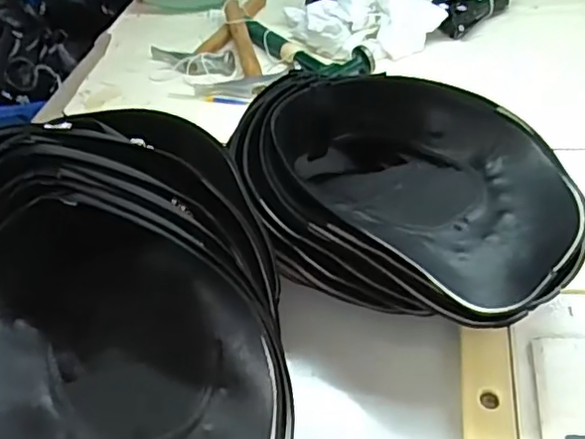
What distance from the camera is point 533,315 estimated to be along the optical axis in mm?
406

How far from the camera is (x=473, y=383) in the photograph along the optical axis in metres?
0.391

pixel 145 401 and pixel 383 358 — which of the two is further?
pixel 383 358

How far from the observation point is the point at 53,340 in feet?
1.293

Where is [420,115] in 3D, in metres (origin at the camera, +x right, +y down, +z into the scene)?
(0.102, -0.083, 0.495)

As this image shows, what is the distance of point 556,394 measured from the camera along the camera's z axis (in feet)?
1.201

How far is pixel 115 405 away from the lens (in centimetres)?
37.6

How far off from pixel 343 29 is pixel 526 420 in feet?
1.924

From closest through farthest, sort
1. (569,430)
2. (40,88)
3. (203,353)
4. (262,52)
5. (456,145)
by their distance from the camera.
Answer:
(569,430)
(203,353)
(456,145)
(262,52)
(40,88)

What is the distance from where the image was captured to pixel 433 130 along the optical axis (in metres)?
0.495

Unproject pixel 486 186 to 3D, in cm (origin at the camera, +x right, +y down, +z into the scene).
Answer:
(13.4, -2.3, 43.1)

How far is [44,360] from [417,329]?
0.248 metres

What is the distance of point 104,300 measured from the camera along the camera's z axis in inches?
16.70

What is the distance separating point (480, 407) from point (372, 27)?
59.2cm

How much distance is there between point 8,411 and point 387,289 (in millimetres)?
240

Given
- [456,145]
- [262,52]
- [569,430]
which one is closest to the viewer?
[569,430]

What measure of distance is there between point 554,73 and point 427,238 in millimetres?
531

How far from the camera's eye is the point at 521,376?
384 millimetres

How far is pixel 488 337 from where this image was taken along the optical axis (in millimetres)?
407

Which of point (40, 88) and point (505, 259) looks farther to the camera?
point (40, 88)

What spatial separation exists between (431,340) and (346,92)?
0.200 m

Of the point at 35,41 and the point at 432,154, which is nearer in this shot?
the point at 432,154

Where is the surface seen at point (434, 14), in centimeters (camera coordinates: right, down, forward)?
(18.9, -27.3, 82.7)
